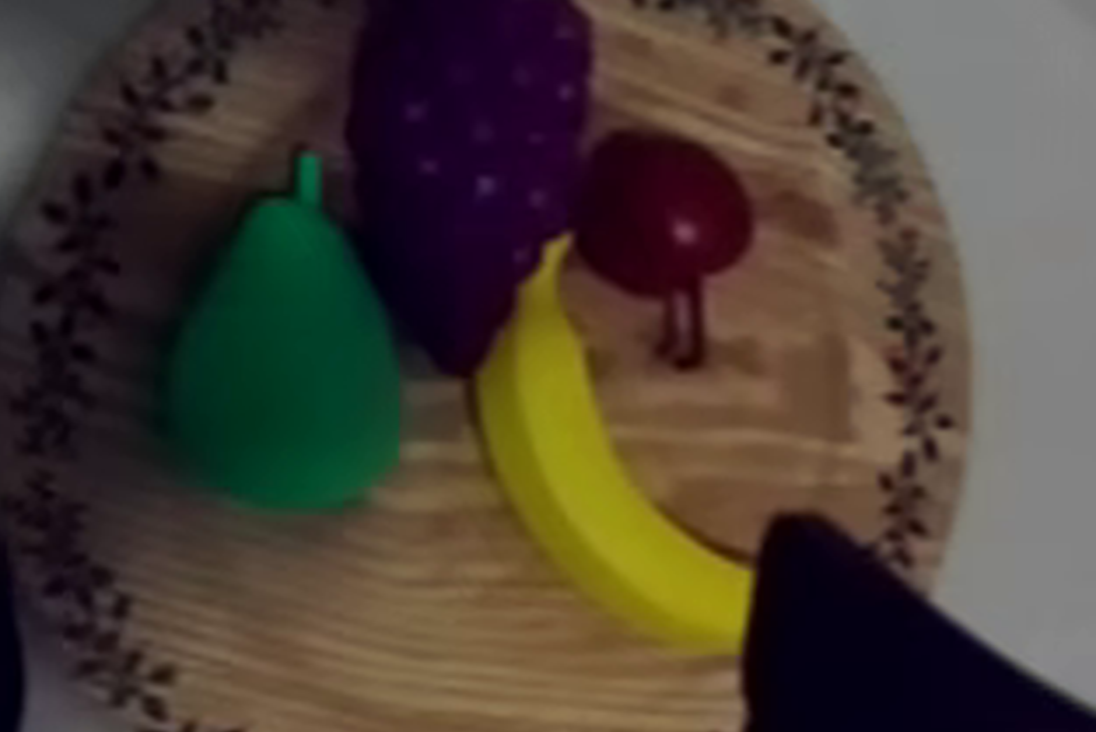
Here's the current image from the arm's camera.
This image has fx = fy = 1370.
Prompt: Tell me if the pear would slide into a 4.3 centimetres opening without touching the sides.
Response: No

